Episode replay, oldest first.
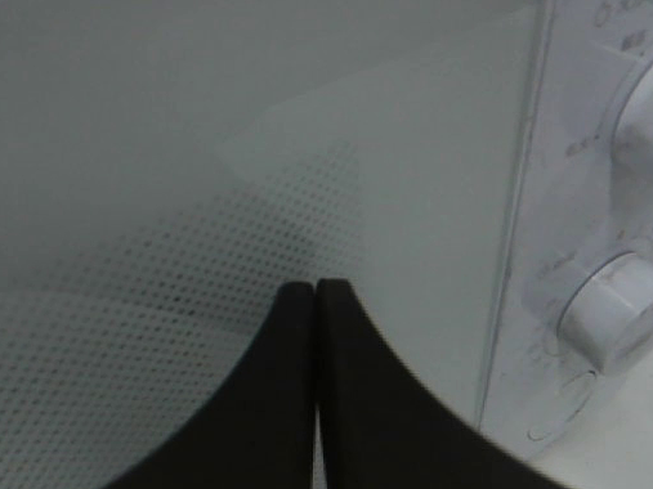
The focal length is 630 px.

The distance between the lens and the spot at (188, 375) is 4.7 inches.
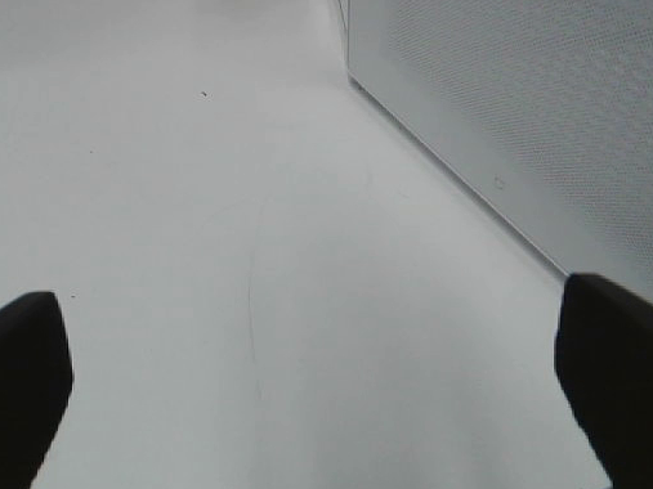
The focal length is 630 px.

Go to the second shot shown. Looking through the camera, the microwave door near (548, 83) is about 13.5 inches away.
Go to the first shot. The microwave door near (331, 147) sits 4.4 inches from the camera.
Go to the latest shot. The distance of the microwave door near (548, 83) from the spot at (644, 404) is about 10.8 inches.
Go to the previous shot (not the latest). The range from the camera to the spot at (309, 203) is 4.5 inches.
